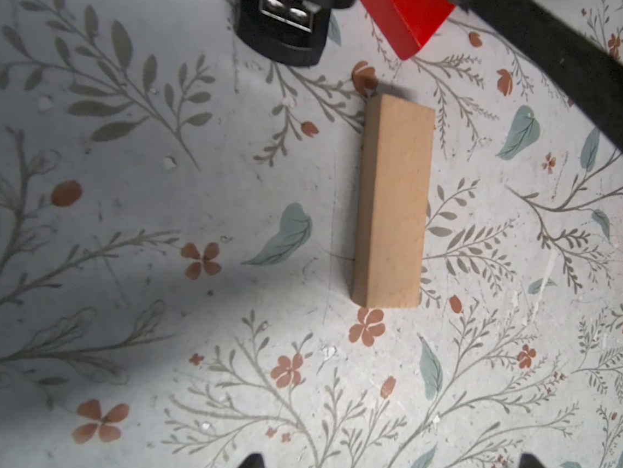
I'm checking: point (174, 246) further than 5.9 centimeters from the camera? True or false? True.
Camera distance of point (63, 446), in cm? 12.2 centimeters.
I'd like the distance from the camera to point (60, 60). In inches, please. 4.7 inches.
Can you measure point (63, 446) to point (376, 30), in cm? 16.8 centimeters.
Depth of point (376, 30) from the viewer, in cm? 14.8 centimeters.
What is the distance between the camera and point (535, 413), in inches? 7.3 inches.
